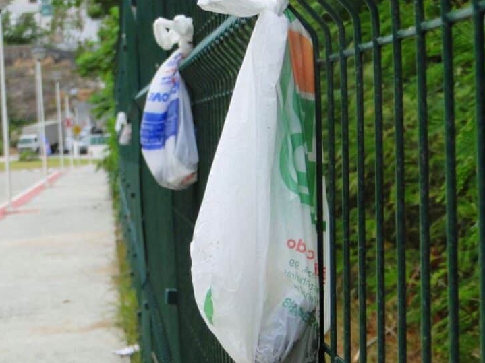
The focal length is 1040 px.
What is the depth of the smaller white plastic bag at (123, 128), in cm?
902.3
